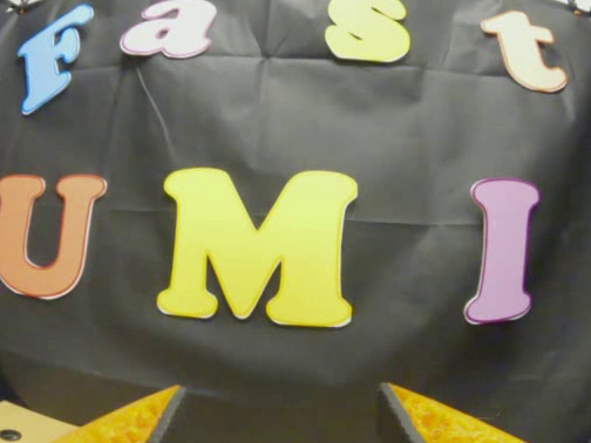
Which is nearer in depth, the spot at pixel <389, 293> or the spot at pixel <148, 46>? Answer: spot at pixel <389, 293>
In this image, is the spot at pixel <332, 360> over 0.3 metres away from the camera? Write 1 for yes and 0 for no. Answer: 1
What's the camera depth reading for the spot at pixel <579, 231>? Measure in metres. Answer: 0.649
How far from the spot at pixel <389, 293> is the spot at pixel <79, 134>? Measure in metres. Answer: 0.721
For the log: distance between the spot at pixel <579, 231> and the spot at pixel <148, 46>? Measure in metres. Answer: 1.069
